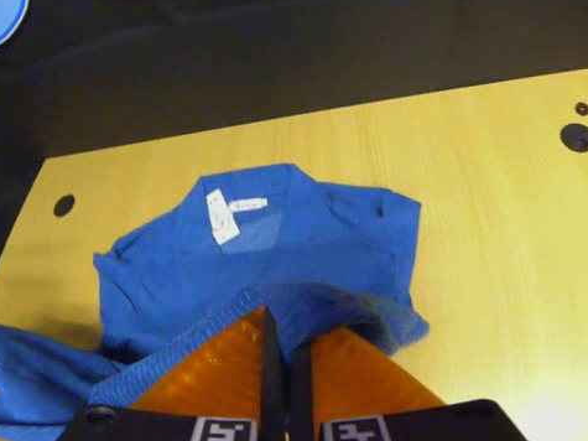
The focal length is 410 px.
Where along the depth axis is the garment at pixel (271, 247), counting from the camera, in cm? 49.1
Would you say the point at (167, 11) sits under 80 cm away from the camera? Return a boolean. true
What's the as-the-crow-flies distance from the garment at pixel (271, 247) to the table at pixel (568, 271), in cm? 35.5
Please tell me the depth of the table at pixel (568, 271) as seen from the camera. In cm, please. 36.2
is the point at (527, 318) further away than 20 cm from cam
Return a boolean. true
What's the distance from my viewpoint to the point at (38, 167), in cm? 76.3
